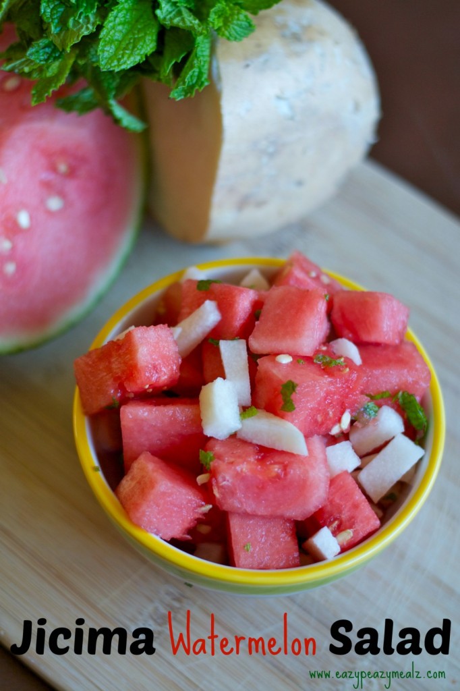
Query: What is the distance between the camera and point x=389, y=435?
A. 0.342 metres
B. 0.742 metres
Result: A
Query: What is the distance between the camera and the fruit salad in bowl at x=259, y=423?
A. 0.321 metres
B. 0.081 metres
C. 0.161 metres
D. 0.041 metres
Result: A
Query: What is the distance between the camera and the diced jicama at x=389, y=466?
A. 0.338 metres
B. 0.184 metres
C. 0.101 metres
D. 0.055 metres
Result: A
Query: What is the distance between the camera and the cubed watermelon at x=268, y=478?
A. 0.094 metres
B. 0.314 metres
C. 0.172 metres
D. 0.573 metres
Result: B
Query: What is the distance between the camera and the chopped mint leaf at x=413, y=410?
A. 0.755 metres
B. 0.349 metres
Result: B
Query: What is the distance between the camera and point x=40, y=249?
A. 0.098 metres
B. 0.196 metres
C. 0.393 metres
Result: C
